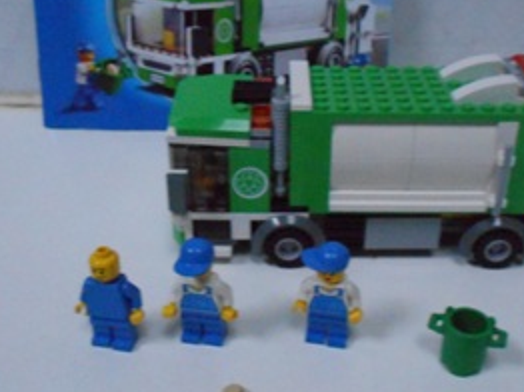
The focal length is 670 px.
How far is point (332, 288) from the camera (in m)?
0.235
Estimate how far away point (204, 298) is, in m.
0.235
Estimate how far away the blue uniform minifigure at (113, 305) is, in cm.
24.3
